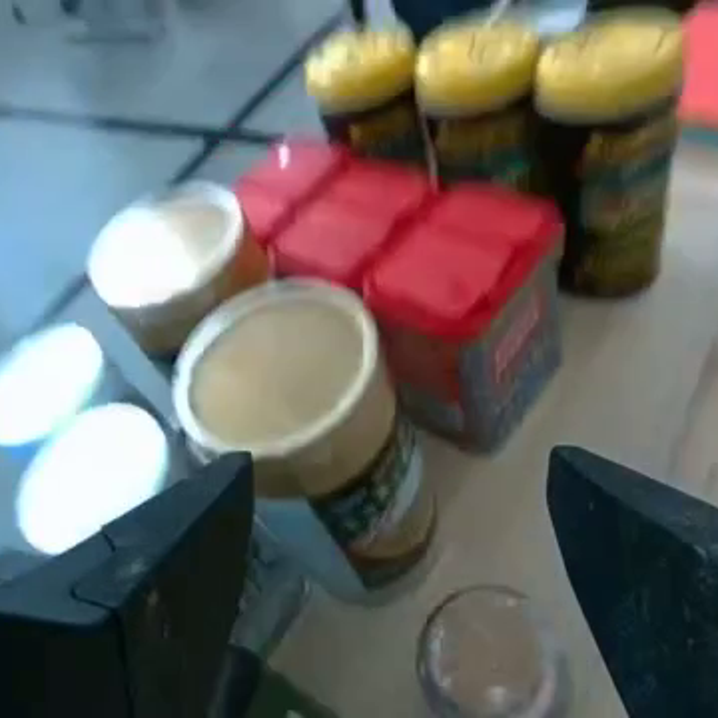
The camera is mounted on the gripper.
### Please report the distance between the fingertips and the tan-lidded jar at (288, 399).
About 0.059m

